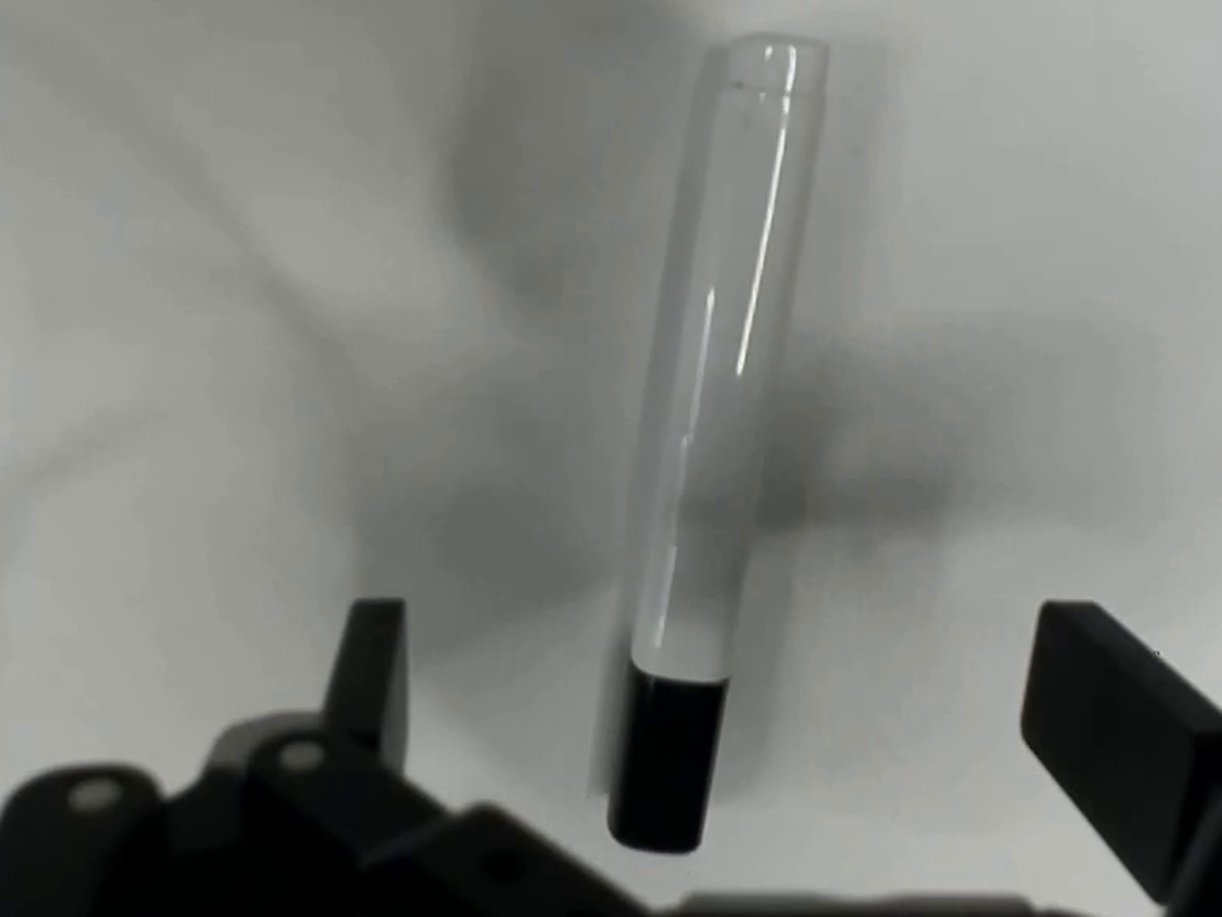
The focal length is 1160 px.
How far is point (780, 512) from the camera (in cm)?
21.8
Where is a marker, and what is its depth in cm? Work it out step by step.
Location: (714, 446)
Edges: (637, 848), (769, 35)
Apparent size = √((769 - 637)² + (848 - 35)²) = 824 px
Physical size ≈ 14.7 cm
Depth = focal length × physical size / apparent size = 1160 × 14.7 / 824 = 20.7 cm
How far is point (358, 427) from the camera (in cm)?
21.3
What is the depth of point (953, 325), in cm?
20.8
